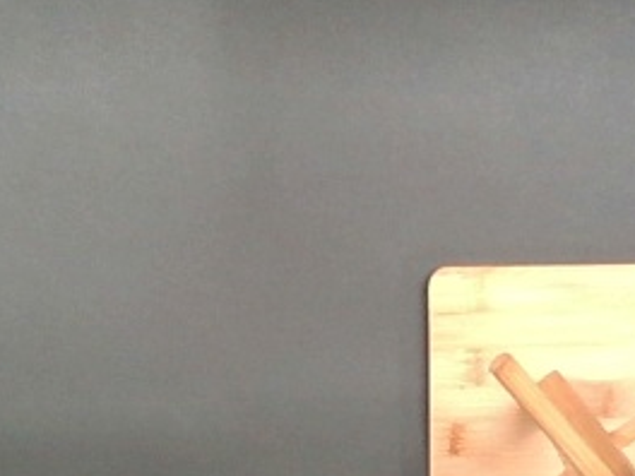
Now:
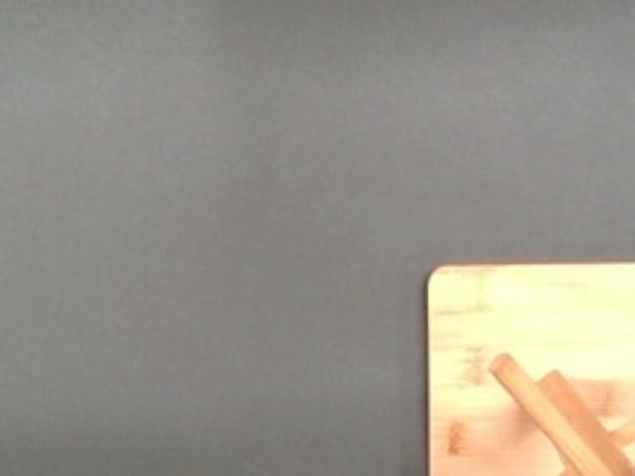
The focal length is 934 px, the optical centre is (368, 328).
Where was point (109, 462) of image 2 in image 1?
[110, 463]
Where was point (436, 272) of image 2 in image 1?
[437, 273]
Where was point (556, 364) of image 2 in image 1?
[556, 364]
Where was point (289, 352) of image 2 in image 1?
[290, 352]
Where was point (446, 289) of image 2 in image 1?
[446, 290]
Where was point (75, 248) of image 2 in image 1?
[77, 249]
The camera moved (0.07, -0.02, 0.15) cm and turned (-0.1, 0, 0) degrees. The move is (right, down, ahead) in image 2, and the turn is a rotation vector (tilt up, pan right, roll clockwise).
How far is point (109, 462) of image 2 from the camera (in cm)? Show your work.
Match in image 1: (110, 463)
Lens distortion: small
Corrected for the turn = (110, 463) rotated by (0.1, 0, 0) degrees = (110, 461)
Disparity in x = 110 - 109 = 1 px, too small to triangulate
Estimated depth ~ 59.9 cm
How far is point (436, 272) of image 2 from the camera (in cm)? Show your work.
Match in image 1: (437, 273)
Lens distortion: small
Corrected for the turn = (437, 273) rotated by (0.1, 0, 0) degrees = (437, 271)
Disparity in x = 437 - 436 = 1 px, too small to triangulate
Estimated depth ~ 56.3 cm
